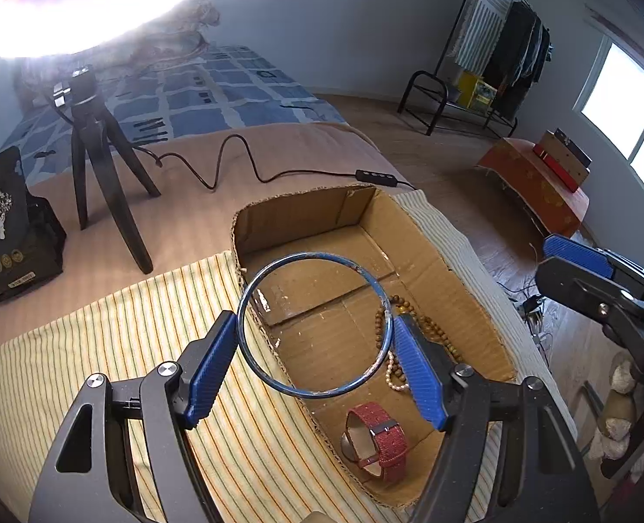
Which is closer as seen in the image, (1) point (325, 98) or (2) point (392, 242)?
(2) point (392, 242)

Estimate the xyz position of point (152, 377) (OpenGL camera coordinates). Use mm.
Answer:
(-52, -37, -65)

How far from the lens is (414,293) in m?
0.28

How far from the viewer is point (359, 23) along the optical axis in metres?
1.17

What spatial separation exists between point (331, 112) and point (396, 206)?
434mm

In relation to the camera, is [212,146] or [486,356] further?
[212,146]

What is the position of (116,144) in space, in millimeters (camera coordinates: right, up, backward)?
(-203, 112, -186)

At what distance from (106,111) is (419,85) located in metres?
2.06

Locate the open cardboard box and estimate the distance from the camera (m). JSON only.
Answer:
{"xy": [296, 221], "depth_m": 0.265}

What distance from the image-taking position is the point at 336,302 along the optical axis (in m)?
0.25

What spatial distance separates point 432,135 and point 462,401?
186.8 centimetres

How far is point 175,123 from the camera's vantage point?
42.0 cm

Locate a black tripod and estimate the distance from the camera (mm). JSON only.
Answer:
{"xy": [105, 169], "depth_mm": 164}

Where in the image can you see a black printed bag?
[1, 225]

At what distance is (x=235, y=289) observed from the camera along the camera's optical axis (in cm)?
24.1

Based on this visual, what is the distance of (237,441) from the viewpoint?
16.4cm

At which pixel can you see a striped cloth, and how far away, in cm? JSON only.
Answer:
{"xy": [96, 342], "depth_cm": 16.8}

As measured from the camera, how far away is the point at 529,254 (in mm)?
1044

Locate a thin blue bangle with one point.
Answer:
(309, 256)

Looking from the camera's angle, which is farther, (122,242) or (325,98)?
(325,98)

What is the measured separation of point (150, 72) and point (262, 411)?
3.330 feet

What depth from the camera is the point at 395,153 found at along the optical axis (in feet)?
4.03
